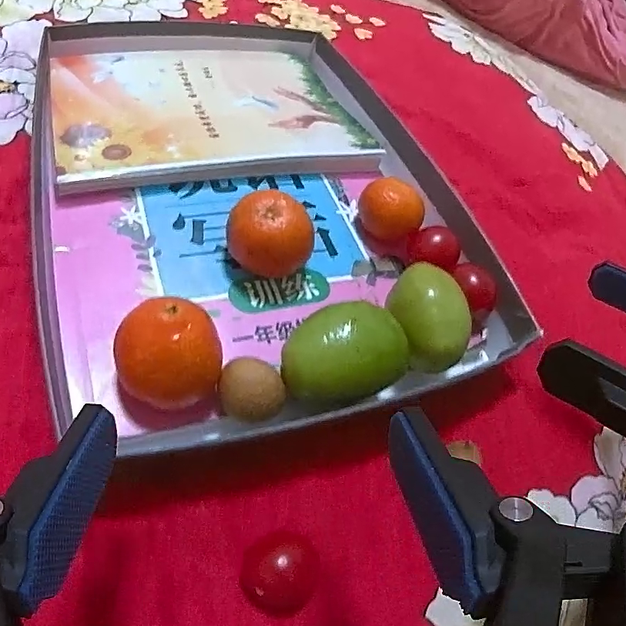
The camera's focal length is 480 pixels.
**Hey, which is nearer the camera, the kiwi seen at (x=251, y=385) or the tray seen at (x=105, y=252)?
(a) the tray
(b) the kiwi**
b

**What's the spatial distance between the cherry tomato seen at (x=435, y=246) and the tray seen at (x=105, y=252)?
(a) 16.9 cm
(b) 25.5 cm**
a

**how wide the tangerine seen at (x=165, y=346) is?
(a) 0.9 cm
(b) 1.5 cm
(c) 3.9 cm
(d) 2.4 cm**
c

